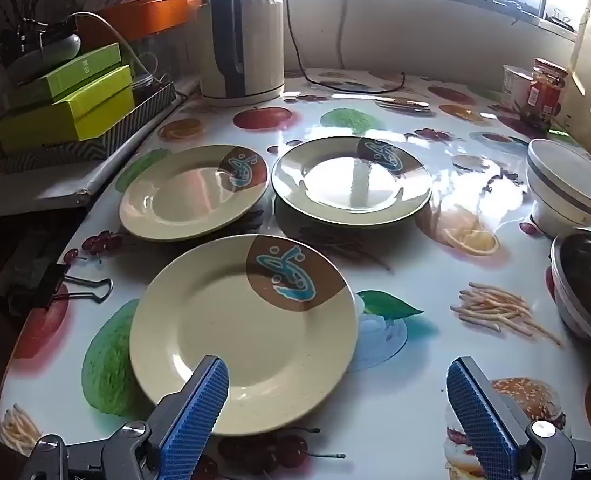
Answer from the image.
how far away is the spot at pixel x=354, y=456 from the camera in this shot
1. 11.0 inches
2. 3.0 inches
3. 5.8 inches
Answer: 3. 5.8 inches
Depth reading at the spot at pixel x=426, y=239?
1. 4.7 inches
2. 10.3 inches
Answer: 2. 10.3 inches
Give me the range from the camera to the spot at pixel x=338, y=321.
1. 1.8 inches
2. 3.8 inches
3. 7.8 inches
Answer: 3. 7.8 inches
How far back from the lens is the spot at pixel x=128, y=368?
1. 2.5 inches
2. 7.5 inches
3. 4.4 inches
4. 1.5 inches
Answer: 2. 7.5 inches
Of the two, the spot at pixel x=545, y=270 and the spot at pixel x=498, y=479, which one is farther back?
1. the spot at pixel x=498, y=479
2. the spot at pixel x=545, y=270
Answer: 2. the spot at pixel x=545, y=270
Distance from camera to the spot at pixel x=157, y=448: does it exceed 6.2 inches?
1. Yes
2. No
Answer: 2. No
